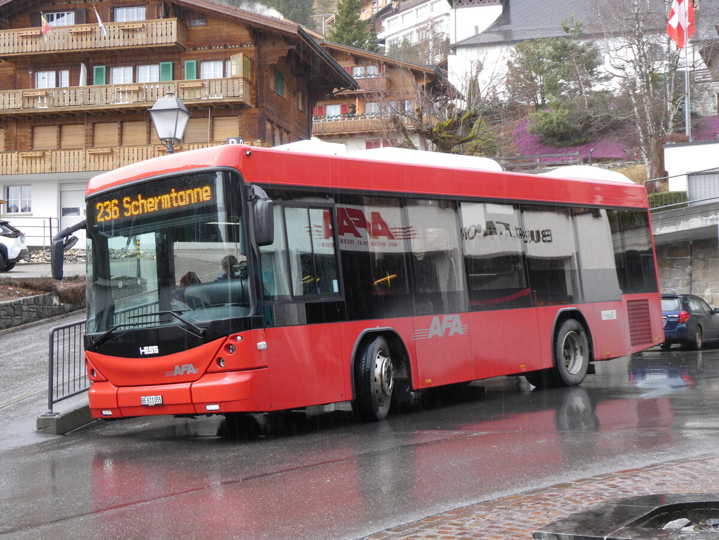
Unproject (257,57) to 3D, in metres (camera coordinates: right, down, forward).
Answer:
(-4.79, -9.95, 44.16)

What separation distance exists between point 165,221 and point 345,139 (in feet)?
172

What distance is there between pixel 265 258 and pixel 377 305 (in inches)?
75.6

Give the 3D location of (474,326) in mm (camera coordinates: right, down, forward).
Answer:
(1553, 767, 12758)

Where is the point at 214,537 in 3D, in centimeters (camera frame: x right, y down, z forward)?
(-88, 162, 571)

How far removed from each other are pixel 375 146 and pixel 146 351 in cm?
5091

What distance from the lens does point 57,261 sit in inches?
431

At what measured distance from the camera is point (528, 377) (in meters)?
15.3

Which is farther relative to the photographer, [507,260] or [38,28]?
[38,28]

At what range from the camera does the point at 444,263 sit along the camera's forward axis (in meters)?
12.4

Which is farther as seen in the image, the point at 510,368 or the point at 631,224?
the point at 631,224

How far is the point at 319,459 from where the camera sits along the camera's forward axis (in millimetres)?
8453

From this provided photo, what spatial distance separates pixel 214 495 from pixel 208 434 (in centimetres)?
408

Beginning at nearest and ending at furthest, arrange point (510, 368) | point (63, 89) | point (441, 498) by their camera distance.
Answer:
point (441, 498), point (510, 368), point (63, 89)

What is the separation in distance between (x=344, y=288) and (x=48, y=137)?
41341mm

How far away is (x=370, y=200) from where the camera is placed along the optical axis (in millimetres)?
11367

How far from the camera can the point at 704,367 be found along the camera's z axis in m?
19.0

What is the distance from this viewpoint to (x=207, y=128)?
1783 inches

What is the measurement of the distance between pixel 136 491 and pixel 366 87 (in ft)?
155

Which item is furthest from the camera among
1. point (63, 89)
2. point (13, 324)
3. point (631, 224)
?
point (63, 89)

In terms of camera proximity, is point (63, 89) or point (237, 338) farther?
point (63, 89)

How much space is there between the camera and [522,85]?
71.6 metres

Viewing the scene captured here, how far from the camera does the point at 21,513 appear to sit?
6926 millimetres
